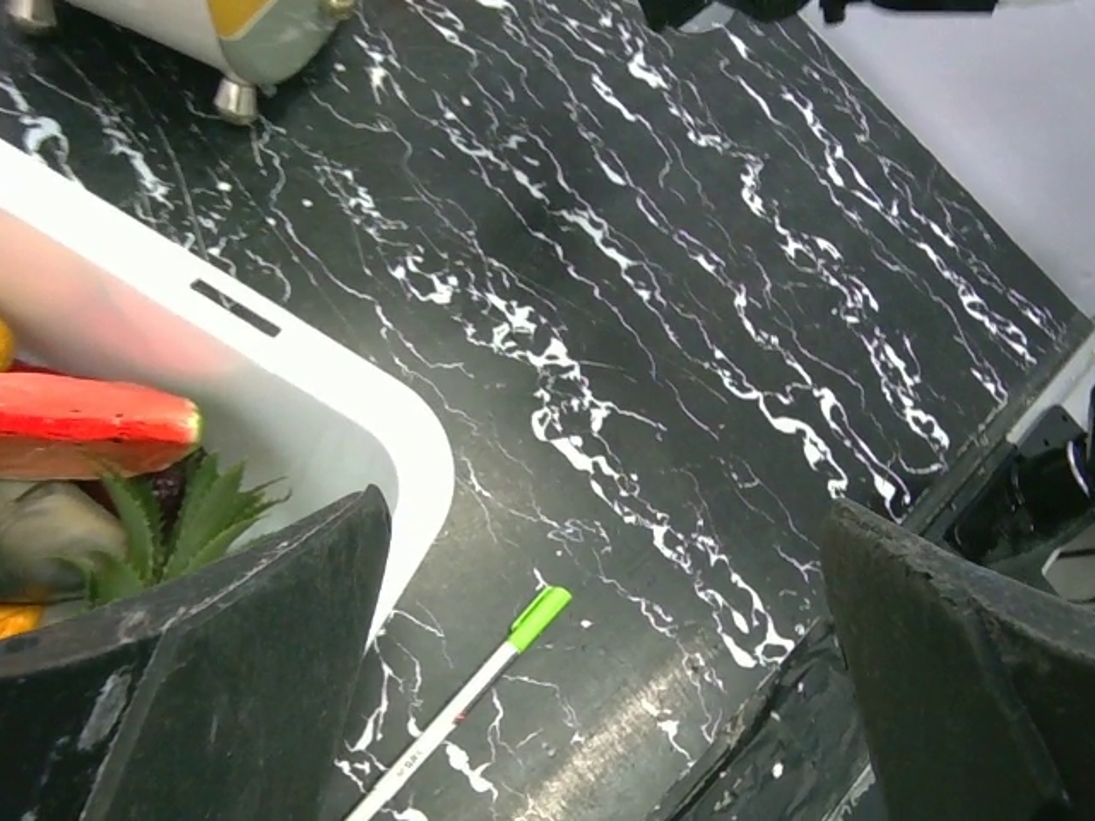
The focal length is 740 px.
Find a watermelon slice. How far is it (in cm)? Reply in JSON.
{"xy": [0, 426], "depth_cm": 26.6}
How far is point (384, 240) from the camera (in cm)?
48.0
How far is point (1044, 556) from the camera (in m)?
0.547
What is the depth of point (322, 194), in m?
0.478
